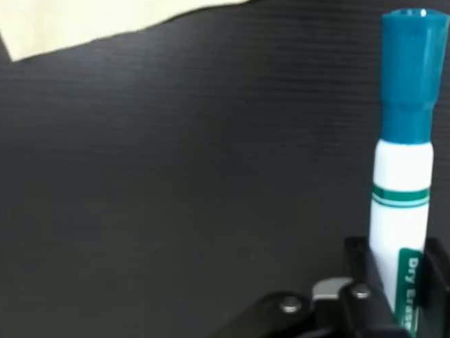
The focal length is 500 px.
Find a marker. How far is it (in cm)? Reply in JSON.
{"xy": [413, 27], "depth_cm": 12.5}
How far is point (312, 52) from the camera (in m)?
0.237
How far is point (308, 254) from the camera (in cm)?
28.9
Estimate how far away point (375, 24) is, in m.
0.233
